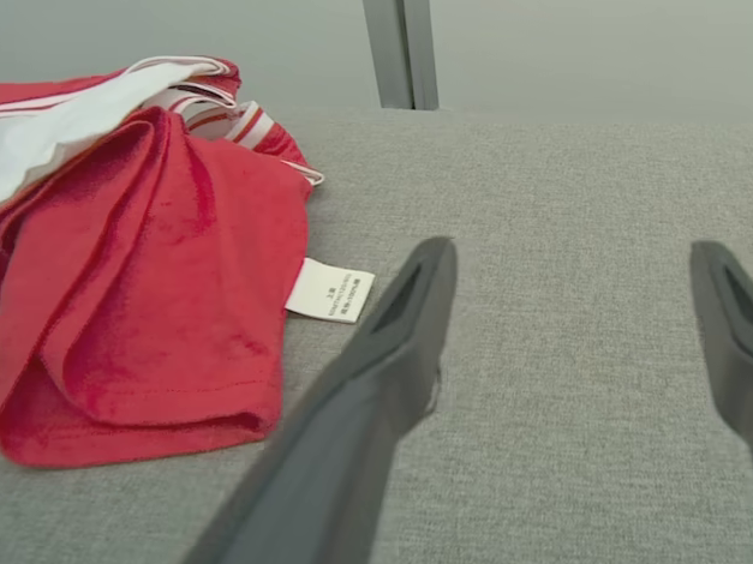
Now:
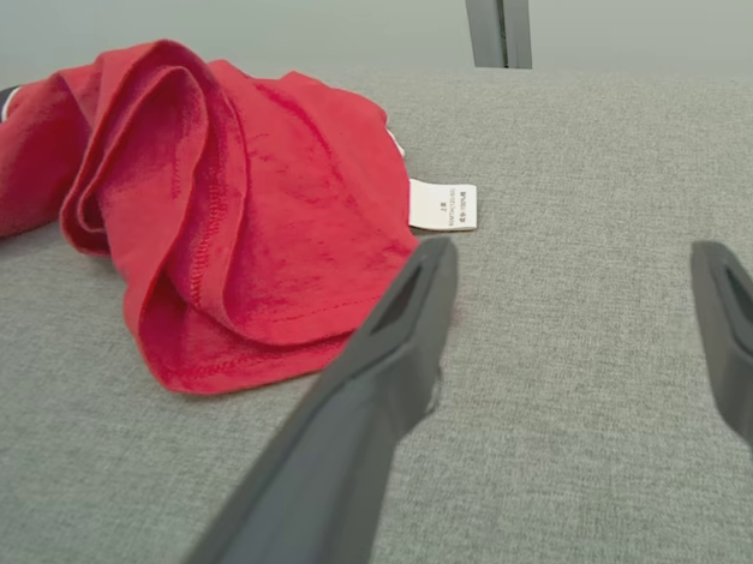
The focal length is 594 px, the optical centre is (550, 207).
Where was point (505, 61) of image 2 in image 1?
[411, 102]
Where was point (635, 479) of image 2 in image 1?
[481, 520]
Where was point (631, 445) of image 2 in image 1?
[479, 488]
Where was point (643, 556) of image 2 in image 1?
out of view
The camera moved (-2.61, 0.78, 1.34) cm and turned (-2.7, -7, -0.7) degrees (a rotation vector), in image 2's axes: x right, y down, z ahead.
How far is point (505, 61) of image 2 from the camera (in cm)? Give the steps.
Same point in image 1: (411, 102)
Lens distortion: small
Corrected for the turn = (411, 102) rotated by (2.7, 7, 0.7) degrees = (486, 74)
Parallax in x = 486 - 505 = -19 px
Pixels from centre = 486 - 550 = -64 px
Depth = (focal length * move right - pixels from centre * move ahead) / parallax = (594 * (-2.61) - (-64) * 1.34) / (-19) = (-1550.34 - (-85.76)) / (-19) = -1464.58 / (-19) = 77.1 cm
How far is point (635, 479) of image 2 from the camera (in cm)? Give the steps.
Same point in image 1: (481, 520)
Lens distortion: small
Corrected for the turn = (481, 520) rotated by (2.7, 7, 0.7) degrees = (551, 483)
Parallax in x = 551 - 635 = -84 px
Pixels from centre = 551 - 550 = 1 px
Depth = (focal length * move right - pixels from centre * move ahead) / parallax = (594 * (-2.61) - 1 * 1.34) / (-84) = (-1550.34 - 1.34) / (-84) = -1551.68 / (-84) = 18.5 cm
